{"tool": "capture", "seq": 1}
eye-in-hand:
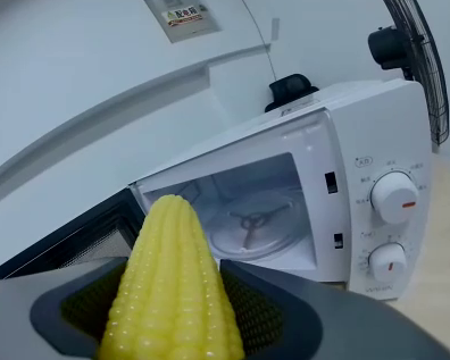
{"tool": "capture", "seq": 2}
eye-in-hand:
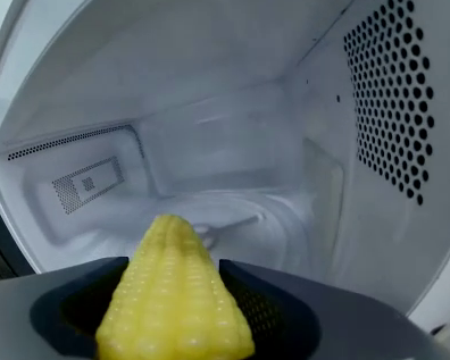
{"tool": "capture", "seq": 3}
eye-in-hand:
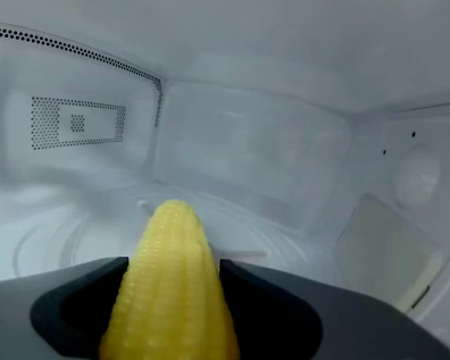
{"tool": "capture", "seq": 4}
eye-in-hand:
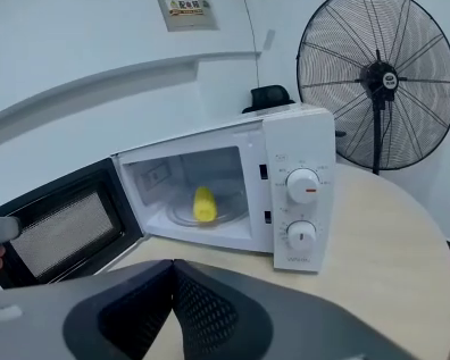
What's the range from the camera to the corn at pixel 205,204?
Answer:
36.1 cm.
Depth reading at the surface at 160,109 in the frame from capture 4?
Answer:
116.2 cm.
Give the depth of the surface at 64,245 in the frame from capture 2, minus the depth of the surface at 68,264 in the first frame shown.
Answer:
-5.2 cm.
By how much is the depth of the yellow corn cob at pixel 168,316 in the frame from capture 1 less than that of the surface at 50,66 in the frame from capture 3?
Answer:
3.2 cm.
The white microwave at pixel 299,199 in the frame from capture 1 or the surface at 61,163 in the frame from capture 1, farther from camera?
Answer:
The surface at 61,163 in the frame from capture 1.
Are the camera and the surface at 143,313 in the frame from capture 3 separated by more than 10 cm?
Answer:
No.
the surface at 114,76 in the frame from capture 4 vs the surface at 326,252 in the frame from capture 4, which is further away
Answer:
The surface at 114,76 in the frame from capture 4.
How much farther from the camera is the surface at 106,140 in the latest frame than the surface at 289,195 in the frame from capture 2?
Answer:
69.9 cm.
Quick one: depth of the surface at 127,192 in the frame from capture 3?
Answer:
21.6 cm.
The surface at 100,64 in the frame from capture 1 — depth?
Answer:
75.5 cm.
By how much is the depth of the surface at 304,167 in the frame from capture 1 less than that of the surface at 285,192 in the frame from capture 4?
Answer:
4.5 cm.
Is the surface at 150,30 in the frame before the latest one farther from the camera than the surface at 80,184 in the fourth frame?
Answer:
No.
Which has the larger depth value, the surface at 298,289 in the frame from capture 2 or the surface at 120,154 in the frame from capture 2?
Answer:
The surface at 120,154 in the frame from capture 2.
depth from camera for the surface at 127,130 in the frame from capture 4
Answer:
104.4 cm.
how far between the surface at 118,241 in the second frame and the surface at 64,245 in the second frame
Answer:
8.1 cm.
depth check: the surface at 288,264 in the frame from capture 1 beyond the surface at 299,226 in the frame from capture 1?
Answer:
No.
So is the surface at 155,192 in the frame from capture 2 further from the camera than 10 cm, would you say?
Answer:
Yes.
